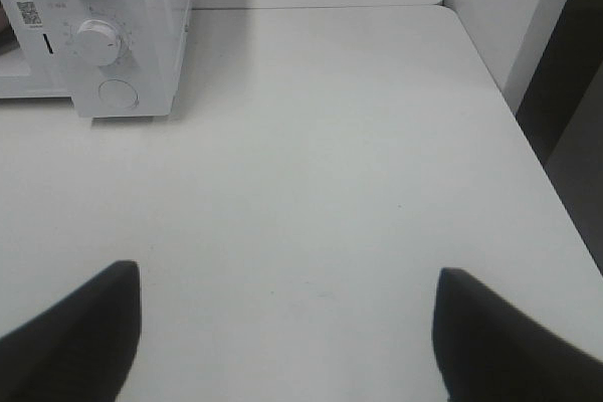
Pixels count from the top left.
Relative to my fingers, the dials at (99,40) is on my left.
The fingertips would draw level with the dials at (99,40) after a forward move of 33.7 centimetres.
